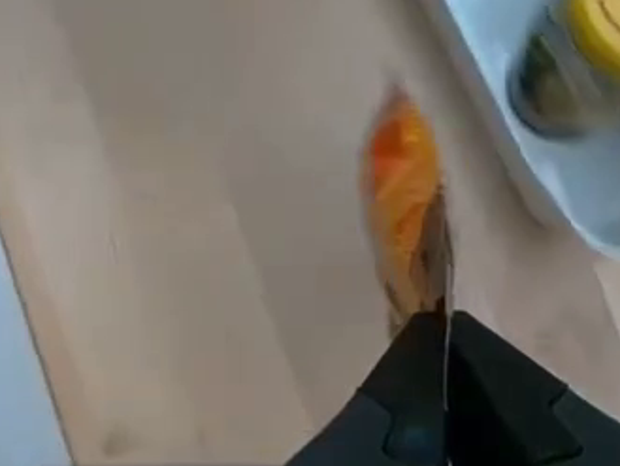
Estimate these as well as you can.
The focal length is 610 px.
Which would the camera see as farther away: the crinkled brown-orange packet @ (407, 185) or the spot at (242, 227)? Answer: the spot at (242, 227)
Which of the two, the spot at (424, 302) or the spot at (342, 278), is further from the camera? Answer: the spot at (342, 278)
distance from camera to the spot at (195, 365)? Answer: approx. 0.282 metres
